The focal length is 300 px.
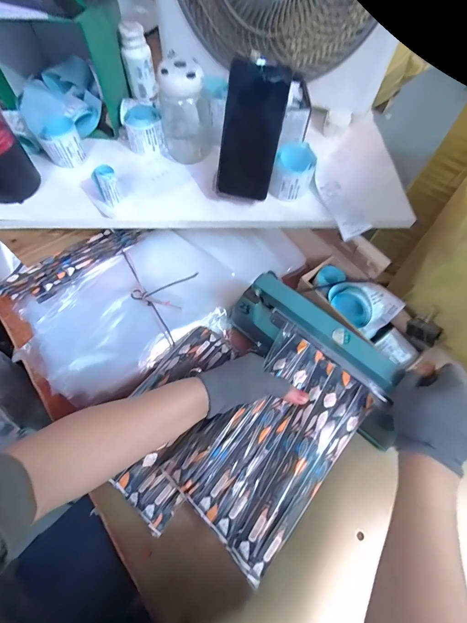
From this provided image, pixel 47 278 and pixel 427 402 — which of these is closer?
pixel 427 402

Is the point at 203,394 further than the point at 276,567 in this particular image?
No

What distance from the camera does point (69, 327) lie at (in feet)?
1.602

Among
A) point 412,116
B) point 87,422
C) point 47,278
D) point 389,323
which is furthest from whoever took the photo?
point 412,116

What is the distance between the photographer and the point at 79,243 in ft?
1.862

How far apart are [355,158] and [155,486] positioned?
60.6cm

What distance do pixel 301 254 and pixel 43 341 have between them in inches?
17.88

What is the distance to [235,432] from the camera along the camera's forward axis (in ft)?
1.189

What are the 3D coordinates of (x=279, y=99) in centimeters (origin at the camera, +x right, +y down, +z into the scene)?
(5.8, -26.6, 38.1)

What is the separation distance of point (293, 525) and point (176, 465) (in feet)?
0.474

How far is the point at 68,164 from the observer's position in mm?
496

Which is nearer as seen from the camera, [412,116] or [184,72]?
[184,72]

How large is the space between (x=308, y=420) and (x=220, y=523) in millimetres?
145

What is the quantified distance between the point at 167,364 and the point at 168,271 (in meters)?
0.161

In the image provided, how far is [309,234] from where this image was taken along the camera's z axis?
520 mm

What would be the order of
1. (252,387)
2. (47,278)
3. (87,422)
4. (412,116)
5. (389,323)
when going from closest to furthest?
(87,422) → (252,387) → (389,323) → (47,278) → (412,116)

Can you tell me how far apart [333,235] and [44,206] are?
0.461 meters

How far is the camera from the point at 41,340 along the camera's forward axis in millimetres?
483

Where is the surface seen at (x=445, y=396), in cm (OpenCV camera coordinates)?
(22.0, 8.8, 31.3)

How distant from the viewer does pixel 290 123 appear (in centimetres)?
45.8

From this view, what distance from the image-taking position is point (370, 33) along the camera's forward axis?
44.5 centimetres

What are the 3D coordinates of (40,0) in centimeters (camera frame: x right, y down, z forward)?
(-24.3, -39.2, 38.3)

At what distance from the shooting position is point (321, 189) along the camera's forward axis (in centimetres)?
49.5
